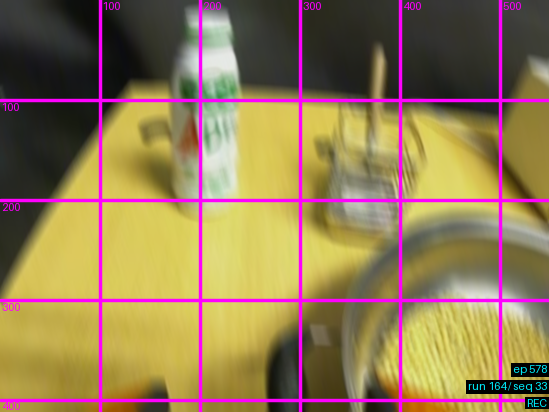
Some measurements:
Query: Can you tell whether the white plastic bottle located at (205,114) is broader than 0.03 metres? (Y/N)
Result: Y
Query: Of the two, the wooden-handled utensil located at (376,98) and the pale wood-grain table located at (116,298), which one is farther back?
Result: wooden-handled utensil
